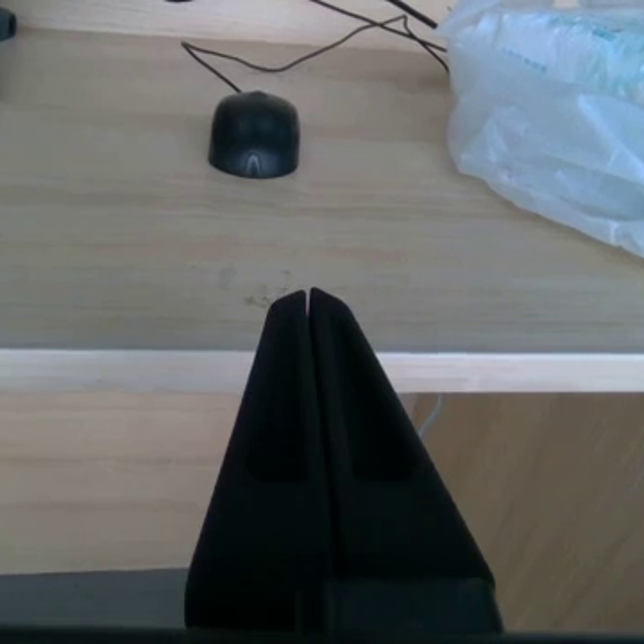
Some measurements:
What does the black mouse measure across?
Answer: Approximately 5.1 centimetres.
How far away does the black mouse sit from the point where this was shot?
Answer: Approximately 33.2 centimetres.
